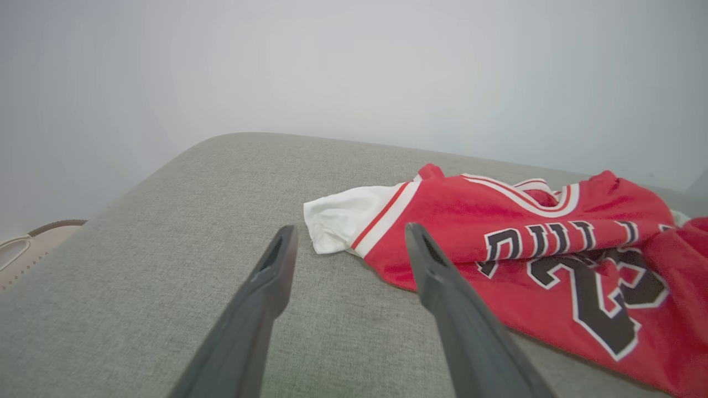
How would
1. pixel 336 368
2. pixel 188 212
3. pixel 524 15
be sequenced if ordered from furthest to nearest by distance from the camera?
pixel 524 15, pixel 188 212, pixel 336 368

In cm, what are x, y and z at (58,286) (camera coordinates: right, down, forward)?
(-24.5, 7.9, 21.4)

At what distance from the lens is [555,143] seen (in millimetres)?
520

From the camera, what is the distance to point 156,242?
0.823 feet

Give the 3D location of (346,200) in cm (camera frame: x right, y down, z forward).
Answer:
(-0.4, 0.8, 23.7)

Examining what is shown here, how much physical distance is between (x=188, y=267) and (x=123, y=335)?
0.062m

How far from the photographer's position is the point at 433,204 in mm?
240

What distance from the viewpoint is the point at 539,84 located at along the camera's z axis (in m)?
0.467

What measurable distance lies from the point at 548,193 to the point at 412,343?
229 mm

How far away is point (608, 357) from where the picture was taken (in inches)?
6.24

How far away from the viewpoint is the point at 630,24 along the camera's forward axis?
1.305ft

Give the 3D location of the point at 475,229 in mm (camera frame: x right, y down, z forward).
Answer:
(99, 30, 215)

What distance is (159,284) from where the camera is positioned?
0.214 meters

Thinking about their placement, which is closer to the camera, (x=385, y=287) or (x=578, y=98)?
(x=385, y=287)

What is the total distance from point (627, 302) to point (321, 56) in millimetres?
523

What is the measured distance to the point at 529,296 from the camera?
197 millimetres

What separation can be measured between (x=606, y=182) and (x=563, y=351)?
8.33 inches

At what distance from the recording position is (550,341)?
0.174 meters

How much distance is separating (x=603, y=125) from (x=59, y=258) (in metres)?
0.807

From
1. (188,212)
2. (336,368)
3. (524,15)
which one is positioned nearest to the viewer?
(336,368)

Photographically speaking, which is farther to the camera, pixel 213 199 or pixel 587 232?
pixel 213 199

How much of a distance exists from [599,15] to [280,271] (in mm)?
604

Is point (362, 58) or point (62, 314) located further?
point (362, 58)
